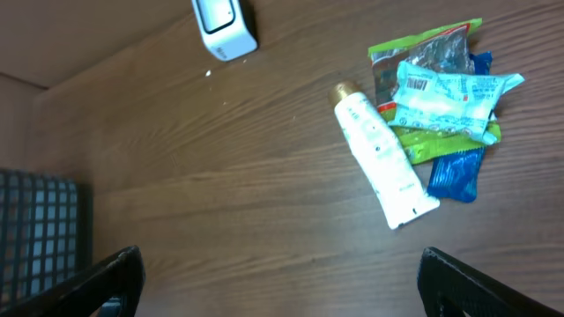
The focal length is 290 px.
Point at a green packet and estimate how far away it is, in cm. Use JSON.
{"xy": [427, 144], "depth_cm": 36.8}
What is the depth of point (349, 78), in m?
0.456
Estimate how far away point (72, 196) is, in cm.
67.3
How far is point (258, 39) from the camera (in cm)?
55.3
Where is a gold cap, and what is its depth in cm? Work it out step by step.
Position in the image: (345, 88)
Opposite edges: (328, 99), (355, 84)
Size in the image = sqrt((355 - 328)**2 + (99 - 84)**2) = 31 px
Real size ~ 4.3 cm
Distance = focal length * real size / size in the image = 290 * 4.3 / 31 = 40.2 cm
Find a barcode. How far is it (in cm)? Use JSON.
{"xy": [418, 84], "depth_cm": 34.1}
